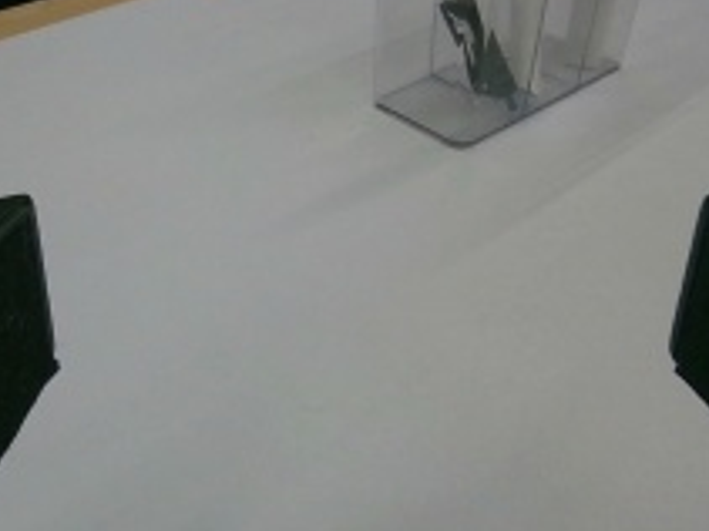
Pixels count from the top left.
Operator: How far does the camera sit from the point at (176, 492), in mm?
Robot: 195 millimetres.
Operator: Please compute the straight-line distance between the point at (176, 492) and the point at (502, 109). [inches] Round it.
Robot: 9 inches.
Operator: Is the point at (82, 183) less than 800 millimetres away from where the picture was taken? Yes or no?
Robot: Yes.
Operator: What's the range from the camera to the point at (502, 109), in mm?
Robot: 331 millimetres.
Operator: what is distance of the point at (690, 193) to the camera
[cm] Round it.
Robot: 30 centimetres.
